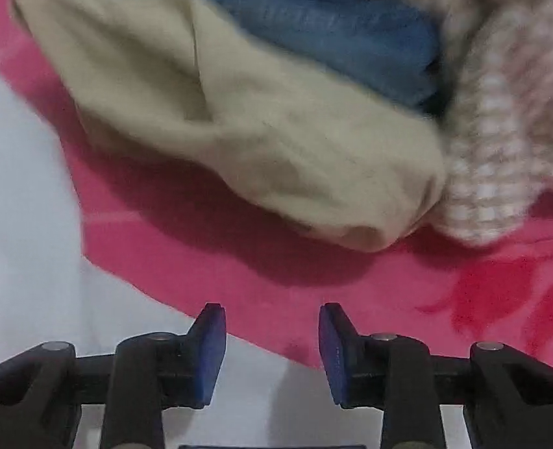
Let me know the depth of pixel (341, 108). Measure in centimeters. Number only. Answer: 18.4
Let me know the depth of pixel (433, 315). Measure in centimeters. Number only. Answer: 21.3
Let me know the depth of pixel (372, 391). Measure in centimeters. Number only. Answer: 9.8
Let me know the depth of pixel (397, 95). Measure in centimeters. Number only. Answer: 21.4
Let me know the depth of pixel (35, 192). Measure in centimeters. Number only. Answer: 20.5
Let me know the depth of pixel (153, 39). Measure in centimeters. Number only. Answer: 19.5
